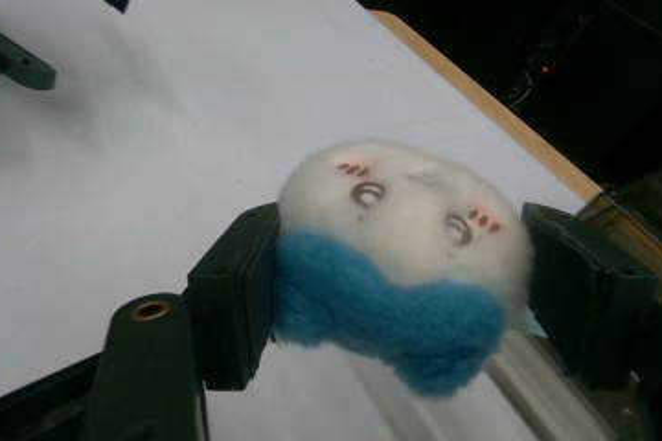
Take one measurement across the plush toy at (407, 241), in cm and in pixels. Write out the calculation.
Actual span ~ 4.3 cm
Opposite edges: (364, 354), (440, 158)
Span in pixels = sqrt((440 - 364)**2 + (354 - 158)**2) = 210 px
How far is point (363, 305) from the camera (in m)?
0.068
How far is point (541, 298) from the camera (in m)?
0.086
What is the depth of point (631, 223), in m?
0.197
